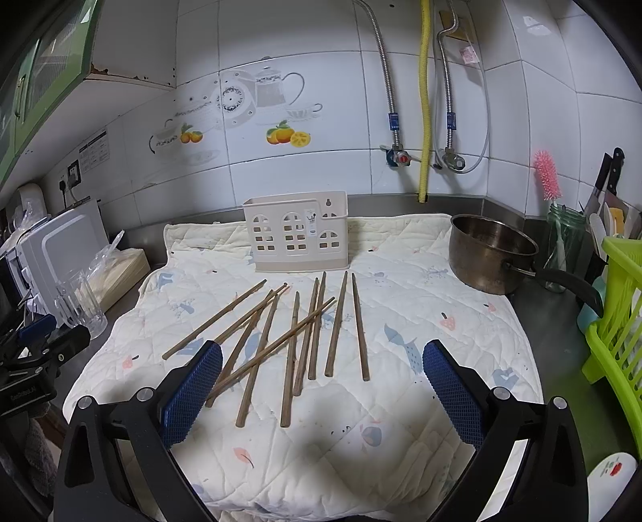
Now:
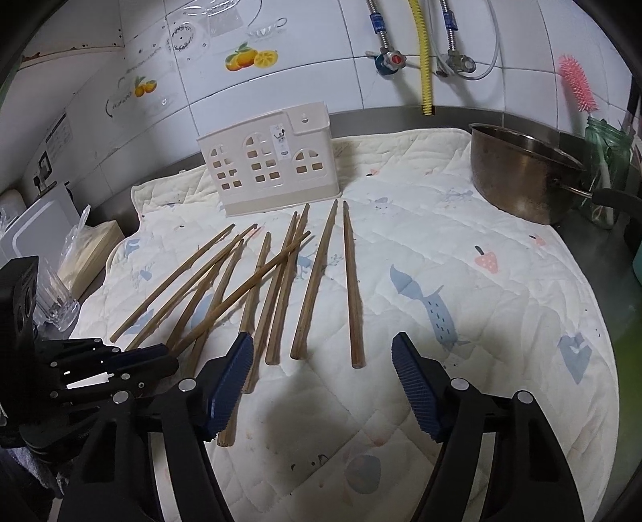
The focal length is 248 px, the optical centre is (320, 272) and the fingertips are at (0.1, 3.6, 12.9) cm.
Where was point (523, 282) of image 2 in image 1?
[471, 336]
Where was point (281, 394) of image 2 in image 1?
[319, 395]
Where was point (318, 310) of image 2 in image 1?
[339, 349]
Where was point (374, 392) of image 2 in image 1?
[375, 394]
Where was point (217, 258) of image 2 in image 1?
[258, 307]
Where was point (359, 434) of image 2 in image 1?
[368, 416]
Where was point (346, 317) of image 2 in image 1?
[357, 353]
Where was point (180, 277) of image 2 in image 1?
[225, 316]
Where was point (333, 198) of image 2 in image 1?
[343, 269]
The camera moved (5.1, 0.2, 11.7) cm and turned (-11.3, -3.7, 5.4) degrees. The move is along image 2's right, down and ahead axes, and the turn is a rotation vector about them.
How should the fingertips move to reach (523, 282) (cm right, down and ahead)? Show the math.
In image 1: (471, 336)
Lens distortion: too large to triangulate
Depth ≈ 16.2 cm
Right of the camera ≈ 17.7 cm
Down from the camera ≈ 0.8 cm
From the fingertips = (right, down, depth) − fingertips = (17.7, 0.8, 16.2) − (0.1, 3.6, 12.9) = (17.6, -2.8, 3.3) cm
If I closed now, would that point be between the fingertips? no
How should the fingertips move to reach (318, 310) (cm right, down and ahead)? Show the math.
In image 1: (339, 349)
Lens distortion: small
Corrected for the turn = (339, 349) rotated by (11.3, 3.7, -5.4) degrees = (359, 296)
Parallax in x = 359 − 318 = 41 px
Pixels from centre = 359 − 320 = 39 px
Depth = (focal length × move right − pixels from centre × move ahead) / parallax = (248 × 5.1 − 39 × 11.7) / 41 = (1264.8 − 456.3) / 41 = 808.5 / 41 = 19.7 cm
Right of the camera = (x − centre x) × depth / focal length = (318 − 320) × 19.7 / 248 = -0.2 cm
Down from the camera = (y − centre y) × depth / focal length = (310 − 272) × 19.7 / 248 = 3.0 cm
From the fingertips = (right, down, depth) − fingertips = (-0.2, 3.0, 19.7) − (0.1, 3.6, 12.9) = (-0.3, -0.6, 6.8) cm
If I closed now, would that point be between the fingertips? no
